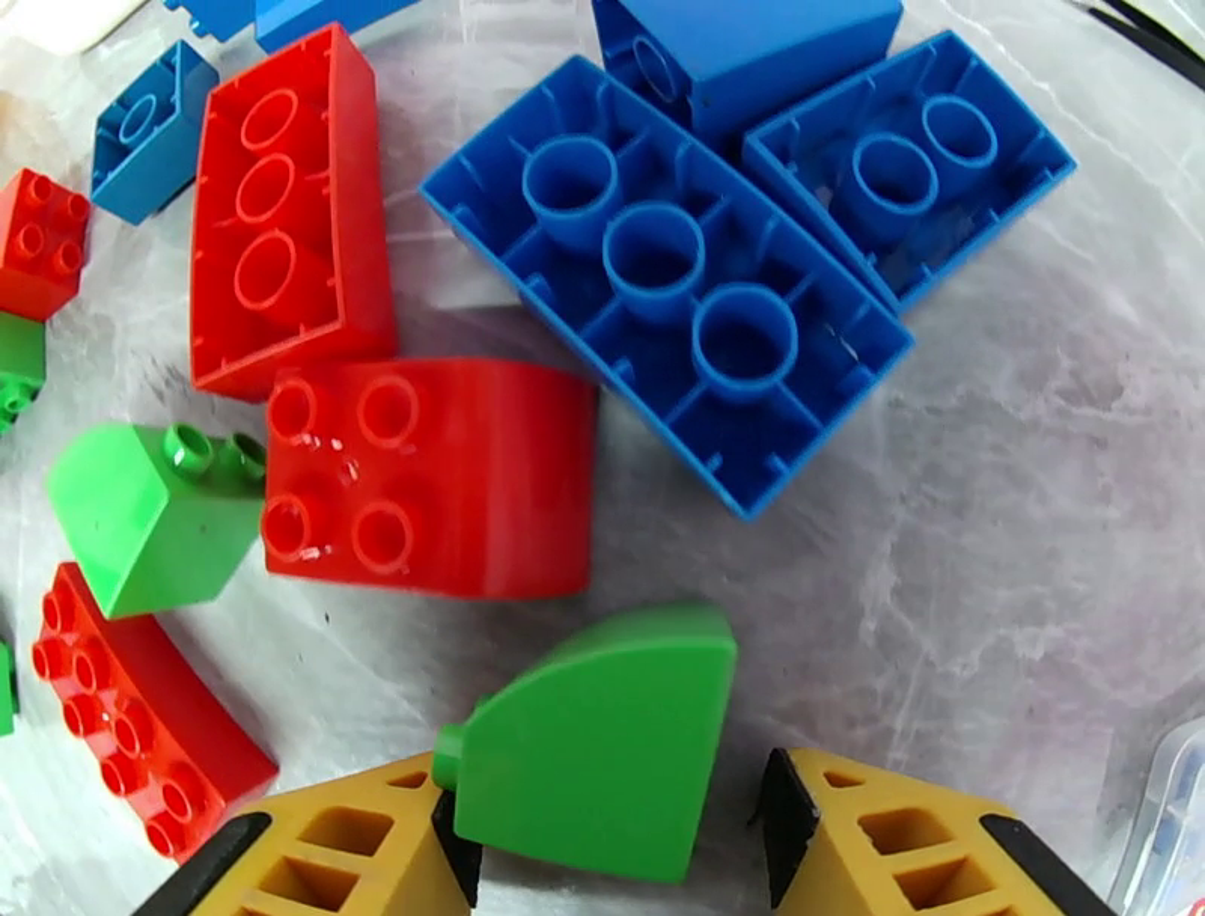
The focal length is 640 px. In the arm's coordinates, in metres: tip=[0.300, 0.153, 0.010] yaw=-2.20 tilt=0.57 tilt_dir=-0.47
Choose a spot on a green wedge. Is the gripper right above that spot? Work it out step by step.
Green wedge: pixel (595, 748)
Where the gripper would land: (632, 777)
Offset right in the picture ≈ -0.002 m
Offset up in the picture ≈ 0.016 m
Picture right, in the arm's axes = (cos(yaw), sin(yaw)) = (cos(-2.20), sin(-2.20)) = (-0.589, -0.808)
Picture up, in the arm's axes = (-sin(yaw), cos(yaw)) = (0.808, -0.589)
Move = offset right × picture right + offset up × picture up = -0.002 × (-0.589, -0.808) + 0.016 × (0.808, -0.589) = (0.014, -0.008) m
New position = tip + move = (0.300, 0.153) + (0.014, -0.008) = (0.314, 0.145) m
Length of the move = √(0.014² + (-0.008)²) = 0.016 m
Lined up (within 0.02 m)? 0.016 < 0.02, so yes
